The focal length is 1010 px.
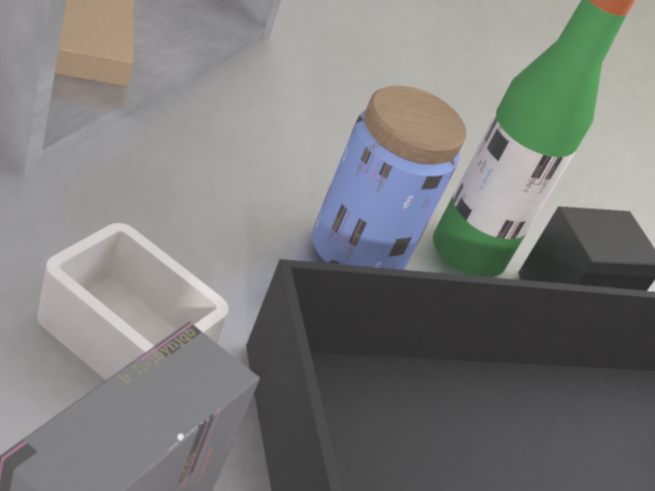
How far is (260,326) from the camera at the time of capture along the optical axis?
1.926 feet

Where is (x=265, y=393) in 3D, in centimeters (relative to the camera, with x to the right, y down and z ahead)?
(-3.5, 8.3, 56.7)

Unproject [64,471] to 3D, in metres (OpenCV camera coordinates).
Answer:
(-0.085, 0.073, 0.328)

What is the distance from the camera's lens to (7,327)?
22.32 inches

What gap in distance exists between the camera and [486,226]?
69.9cm

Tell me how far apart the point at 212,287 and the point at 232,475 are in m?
0.139

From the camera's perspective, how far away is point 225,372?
0.379 metres

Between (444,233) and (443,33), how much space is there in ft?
1.091

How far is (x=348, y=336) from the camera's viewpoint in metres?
0.617

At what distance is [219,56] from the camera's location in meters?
0.819

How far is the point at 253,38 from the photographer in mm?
858

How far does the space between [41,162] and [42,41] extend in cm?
10.2

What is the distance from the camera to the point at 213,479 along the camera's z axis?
0.421 meters

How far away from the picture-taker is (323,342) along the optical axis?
616mm

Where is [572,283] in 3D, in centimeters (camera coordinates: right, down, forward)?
(16.7, 2.6, 68.6)

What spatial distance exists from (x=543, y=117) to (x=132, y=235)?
0.268 meters

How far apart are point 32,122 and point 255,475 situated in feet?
0.864
